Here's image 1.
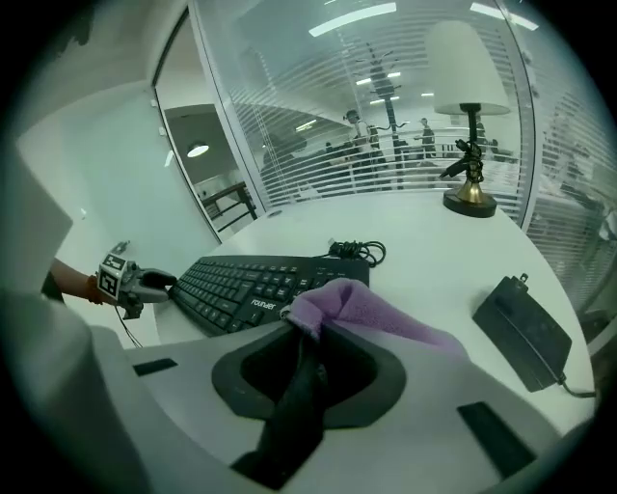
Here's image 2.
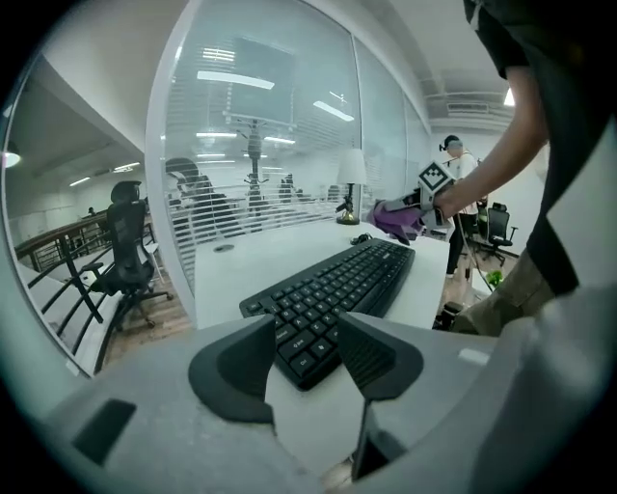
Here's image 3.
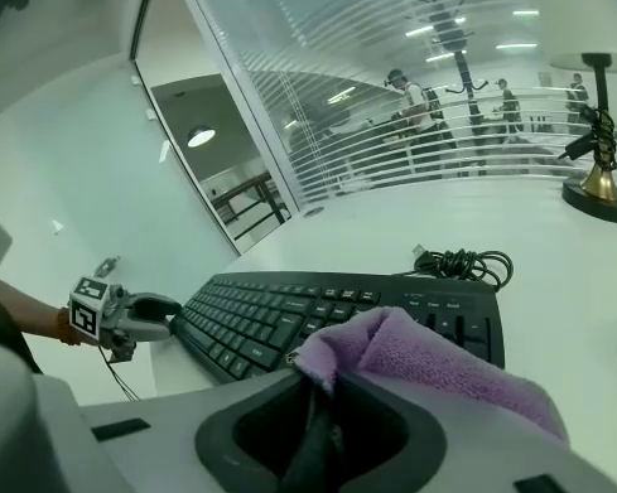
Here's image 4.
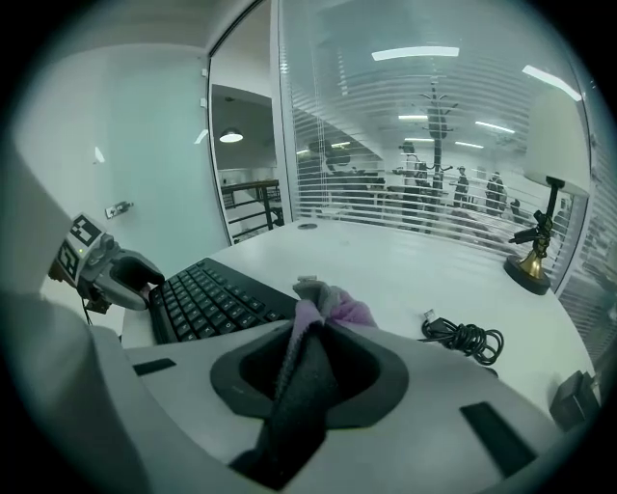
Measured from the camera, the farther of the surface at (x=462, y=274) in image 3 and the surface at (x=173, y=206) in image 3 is the surface at (x=173, y=206) in image 3.
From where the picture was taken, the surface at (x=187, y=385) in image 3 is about 18 centimeters away.
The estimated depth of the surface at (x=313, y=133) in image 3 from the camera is 54 centimeters.
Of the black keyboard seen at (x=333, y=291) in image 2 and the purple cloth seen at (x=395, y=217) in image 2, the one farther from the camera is the purple cloth.
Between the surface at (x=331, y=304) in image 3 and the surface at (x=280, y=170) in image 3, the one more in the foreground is the surface at (x=331, y=304) in image 3.
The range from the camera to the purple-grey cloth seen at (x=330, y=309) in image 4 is 10 centimeters.
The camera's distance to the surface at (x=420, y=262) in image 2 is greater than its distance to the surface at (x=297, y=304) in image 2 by 16 centimeters.
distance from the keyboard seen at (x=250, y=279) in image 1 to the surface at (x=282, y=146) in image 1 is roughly 54 centimeters
